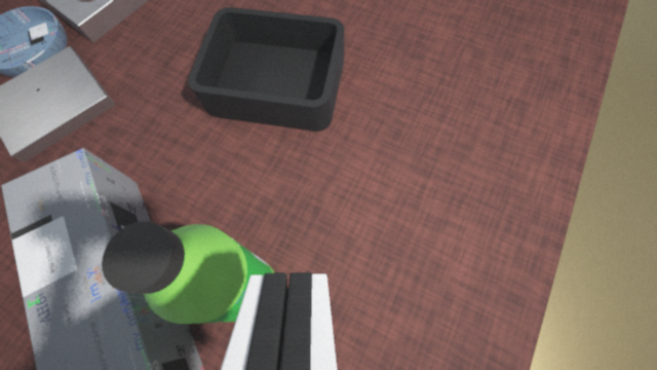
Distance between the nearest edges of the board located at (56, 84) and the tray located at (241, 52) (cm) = 10.8
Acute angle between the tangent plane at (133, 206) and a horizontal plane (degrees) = 90
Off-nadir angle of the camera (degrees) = 22
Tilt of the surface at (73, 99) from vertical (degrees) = 90
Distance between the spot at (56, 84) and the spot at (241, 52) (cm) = 21.3
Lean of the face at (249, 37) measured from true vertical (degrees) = 1
